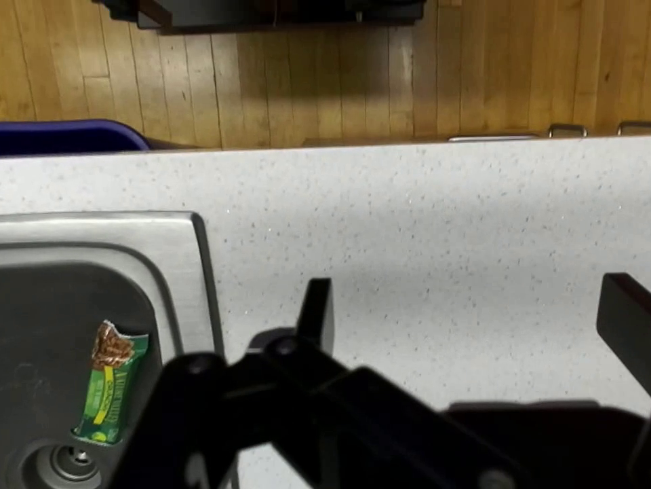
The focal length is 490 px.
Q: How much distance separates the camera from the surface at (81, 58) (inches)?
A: ~46.9 in
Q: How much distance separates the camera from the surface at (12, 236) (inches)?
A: ~14.8 in
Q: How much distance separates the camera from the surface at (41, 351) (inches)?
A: ~21.6 in
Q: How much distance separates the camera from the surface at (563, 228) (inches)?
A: ~15.0 in
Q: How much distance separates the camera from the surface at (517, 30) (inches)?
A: ~45.1 in
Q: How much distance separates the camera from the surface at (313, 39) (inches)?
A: ~45.8 in
